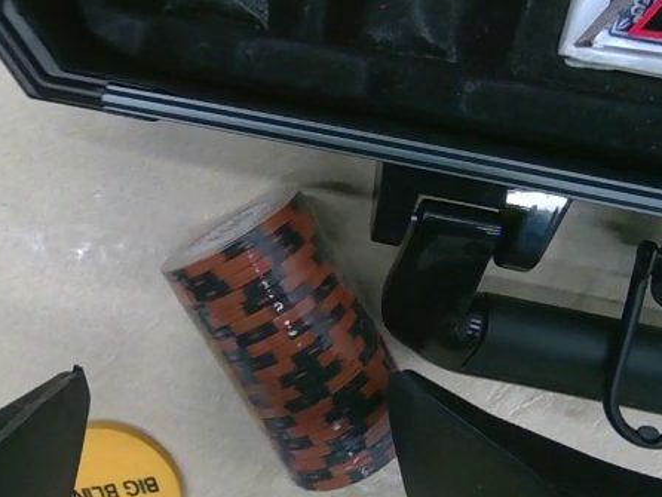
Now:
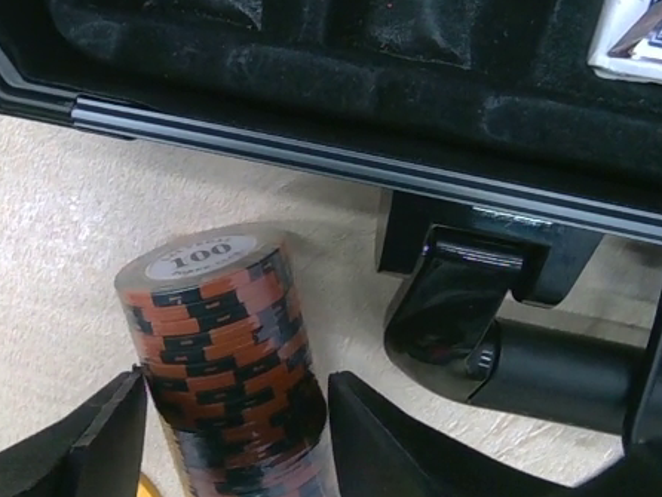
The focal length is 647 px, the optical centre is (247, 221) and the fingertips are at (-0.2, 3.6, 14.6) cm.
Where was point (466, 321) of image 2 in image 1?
[454, 291]
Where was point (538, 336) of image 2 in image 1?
[524, 308]
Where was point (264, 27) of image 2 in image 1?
[271, 27]
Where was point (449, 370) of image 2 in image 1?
[441, 338]
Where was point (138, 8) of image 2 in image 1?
[159, 11]
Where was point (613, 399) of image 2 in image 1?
[593, 366]
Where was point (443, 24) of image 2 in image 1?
[431, 23]
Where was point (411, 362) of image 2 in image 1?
[407, 332]
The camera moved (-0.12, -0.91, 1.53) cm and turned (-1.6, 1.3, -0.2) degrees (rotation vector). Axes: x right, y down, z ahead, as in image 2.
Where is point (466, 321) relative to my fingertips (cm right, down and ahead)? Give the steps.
Match in image 1: (454, 291)
Lens distortion: small
Without the rotation = (454, 291) rotated by (1.6, -1.3, 0.2) degrees = (437, 273)
Shift in y = 273 - 321 = -48 px
Pixels from centre = 273 - 221 = 52 px
Depth = (focal length * move down - pixels from centre * move ahead) / shift = (647 * (-0.91) - 52 * 1.53) / (-48) = (-588.77 - 79.56) / (-48) = -668.33 / (-48) = 13.9 cm
Right of the camera = (x - centre x) * depth / focal length = (466 - 247) * 13.9 / 647 = 4.7 cm
Down from the camera = (y - centre y) * depth / focal length = (321 - 221) * 13.9 / 647 = 2.1 cm
Offset = (right, down, depth) - fingertips = (4.7, 2.1, 13.9) - (-0.2, 3.6, 14.6) = (4.9, -1.5, -0.7) cm
Would the fingertips close on that exact spot? maybe
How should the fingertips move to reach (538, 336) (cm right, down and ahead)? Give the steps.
Match in image 1: (524, 308)
Lens distortion: small
Without the rotation = (524, 308) rotated by (1.6, -1.3, 0.2) degrees = (506, 290)
Shift in y = 290 - 336 = -46 px
Pixels from centre = 290 - 221 = 69 px
Depth = (focal length * move down - pixels from centre * move ahead) / shift = (647 * (-0.91) - 69 * 1.53) / (-46) = (-588.77 - 105.57) / (-46) = -694.34 / (-46) = 15.1 cm
Right of the camera = (x - centre x) * depth / focal length = (538 - 247) * 15.1 / 647 = 6.8 cm
Down from the camera = (y - centre y) * depth / focal length = (336 - 221) * 15.1 / 647 = 2.7 cm
Offset = (right, down, depth) - fingertips = (6.8, 2.7, 15.1) - (-0.2, 3.6, 14.6) = (7.0, -0.9, 0.5) cm
Would the fingertips close on that exact spot? no
